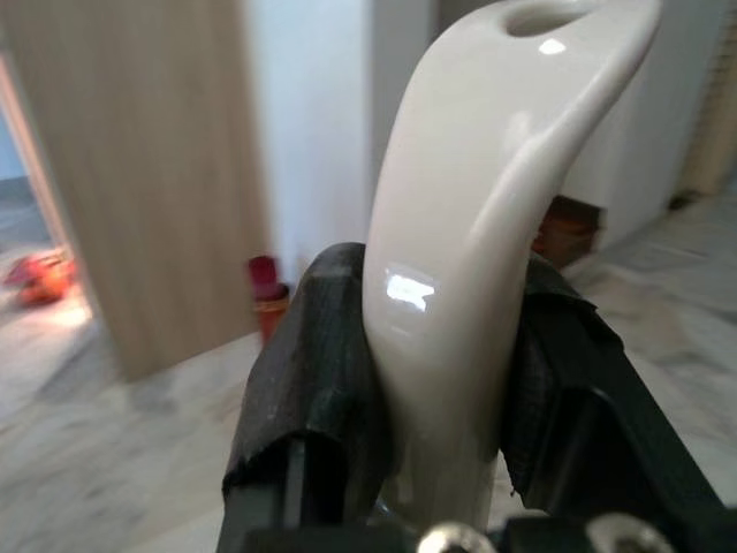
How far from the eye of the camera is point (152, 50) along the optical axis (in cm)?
90.9

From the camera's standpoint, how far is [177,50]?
0.931 metres

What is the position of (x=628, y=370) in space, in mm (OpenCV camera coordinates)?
(35, 13, 62)

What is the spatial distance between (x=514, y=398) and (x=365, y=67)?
820 millimetres

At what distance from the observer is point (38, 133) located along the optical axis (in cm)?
86.9

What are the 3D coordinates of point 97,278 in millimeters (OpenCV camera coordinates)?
(-598, 17, 1024)

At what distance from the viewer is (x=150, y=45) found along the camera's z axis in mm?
904

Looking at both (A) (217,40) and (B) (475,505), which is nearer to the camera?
(B) (475,505)

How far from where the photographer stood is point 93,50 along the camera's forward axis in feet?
2.838

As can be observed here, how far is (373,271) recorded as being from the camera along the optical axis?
2.41 inches

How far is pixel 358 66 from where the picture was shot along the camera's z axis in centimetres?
80.6

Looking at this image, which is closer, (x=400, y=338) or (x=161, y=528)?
(x=400, y=338)

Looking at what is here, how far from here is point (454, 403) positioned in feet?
0.200

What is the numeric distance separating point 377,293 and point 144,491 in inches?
41.48

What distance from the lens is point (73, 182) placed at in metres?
0.924

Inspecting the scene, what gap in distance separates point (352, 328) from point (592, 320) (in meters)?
0.037

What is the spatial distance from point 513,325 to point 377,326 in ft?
0.058

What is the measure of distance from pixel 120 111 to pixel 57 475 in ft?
2.446

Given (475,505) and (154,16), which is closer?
(475,505)

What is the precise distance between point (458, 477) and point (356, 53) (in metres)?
0.840

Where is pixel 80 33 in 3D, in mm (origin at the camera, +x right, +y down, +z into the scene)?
(-526, -431, 849)
